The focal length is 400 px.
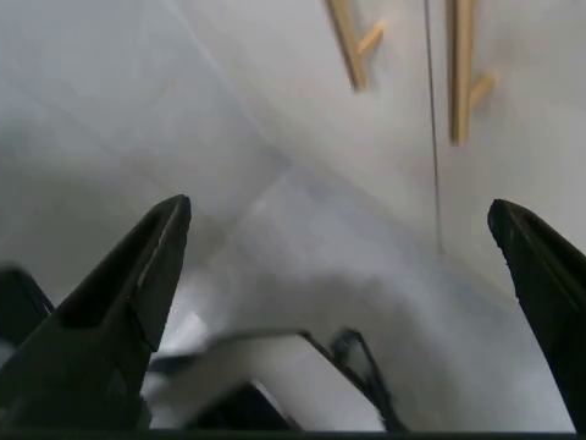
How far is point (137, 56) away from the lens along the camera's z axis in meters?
0.534

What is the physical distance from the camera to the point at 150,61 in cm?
55.0

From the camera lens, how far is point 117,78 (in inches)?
21.17

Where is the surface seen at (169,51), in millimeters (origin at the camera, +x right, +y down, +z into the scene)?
(-169, -231, 557)

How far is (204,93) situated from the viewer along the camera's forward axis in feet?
2.076

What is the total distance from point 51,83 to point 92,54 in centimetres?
5.9

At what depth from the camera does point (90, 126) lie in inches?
22.01

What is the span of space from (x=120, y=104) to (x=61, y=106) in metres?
0.071

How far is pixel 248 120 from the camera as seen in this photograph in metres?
0.721

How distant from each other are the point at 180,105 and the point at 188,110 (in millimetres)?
16

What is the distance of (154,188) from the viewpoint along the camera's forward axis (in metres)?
0.708

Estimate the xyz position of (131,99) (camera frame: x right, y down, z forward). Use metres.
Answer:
(-0.223, -0.167, 0.566)

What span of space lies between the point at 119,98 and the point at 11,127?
0.130 m

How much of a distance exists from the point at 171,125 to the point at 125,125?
0.228 ft

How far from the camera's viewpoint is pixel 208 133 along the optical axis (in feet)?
2.245

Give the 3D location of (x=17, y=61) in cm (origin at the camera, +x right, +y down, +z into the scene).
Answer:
(-30.7, -17.7, 46.1)

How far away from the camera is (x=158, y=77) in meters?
0.569
